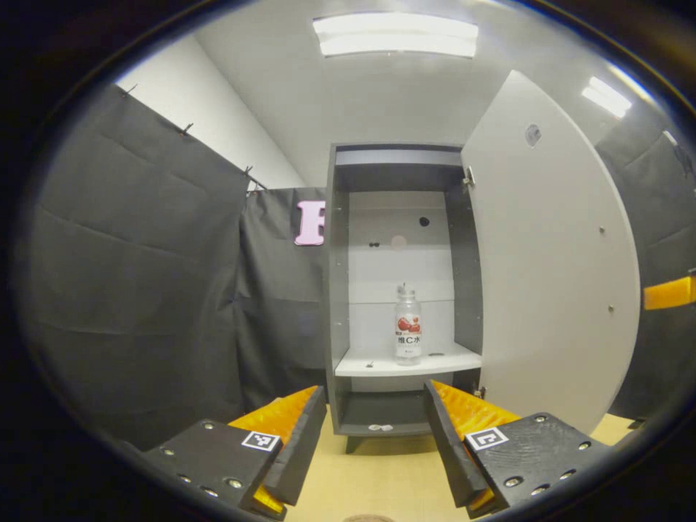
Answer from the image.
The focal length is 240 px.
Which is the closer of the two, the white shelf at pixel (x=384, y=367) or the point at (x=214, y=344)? the white shelf at pixel (x=384, y=367)
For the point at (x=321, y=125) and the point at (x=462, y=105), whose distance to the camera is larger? the point at (x=321, y=125)
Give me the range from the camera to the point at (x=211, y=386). 0.767 meters
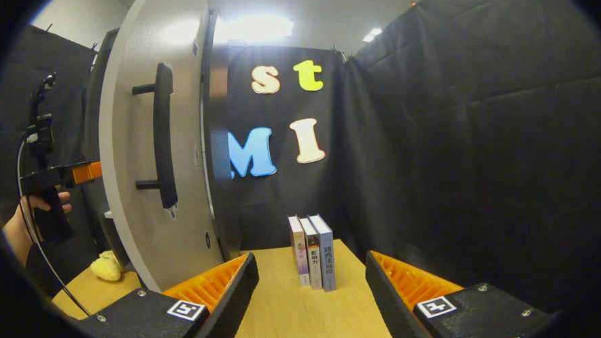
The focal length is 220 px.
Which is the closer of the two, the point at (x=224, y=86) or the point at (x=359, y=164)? the point at (x=224, y=86)
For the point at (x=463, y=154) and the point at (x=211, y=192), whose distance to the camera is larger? the point at (x=463, y=154)
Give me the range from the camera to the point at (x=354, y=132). 1.196 meters
